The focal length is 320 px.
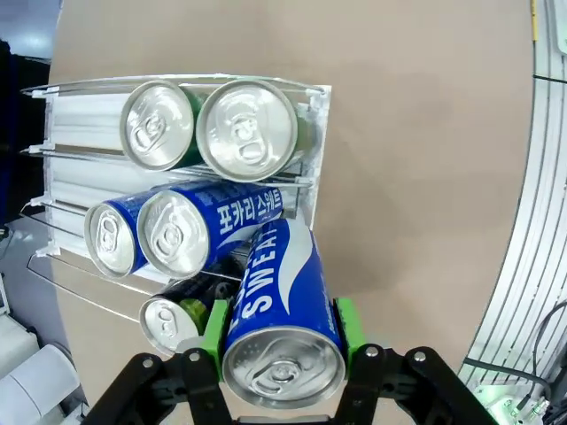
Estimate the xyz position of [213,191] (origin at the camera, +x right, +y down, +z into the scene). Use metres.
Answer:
(-0.044, -0.014, 0.193)

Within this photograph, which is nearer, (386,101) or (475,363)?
(386,101)

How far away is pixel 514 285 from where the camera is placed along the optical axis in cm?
40.1

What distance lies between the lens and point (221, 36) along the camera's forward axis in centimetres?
27.8

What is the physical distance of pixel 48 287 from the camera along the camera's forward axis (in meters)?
1.66

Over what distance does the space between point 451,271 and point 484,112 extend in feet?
0.53

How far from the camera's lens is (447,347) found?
1.006ft

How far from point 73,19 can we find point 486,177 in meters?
0.53

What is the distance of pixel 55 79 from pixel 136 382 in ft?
1.43

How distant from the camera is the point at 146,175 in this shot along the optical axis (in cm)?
32.5

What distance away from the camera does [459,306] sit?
29.4 centimetres

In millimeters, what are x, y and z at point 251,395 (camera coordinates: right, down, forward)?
(-14, 73, 114)

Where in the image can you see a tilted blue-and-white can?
(275, 284)

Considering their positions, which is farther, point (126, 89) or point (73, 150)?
point (73, 150)

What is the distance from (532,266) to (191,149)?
19.96 inches

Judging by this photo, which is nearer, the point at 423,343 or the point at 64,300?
the point at 423,343

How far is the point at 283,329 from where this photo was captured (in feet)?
0.35

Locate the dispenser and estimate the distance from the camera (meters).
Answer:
(76,111), 0.327 meters

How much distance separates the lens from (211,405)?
0.262 ft
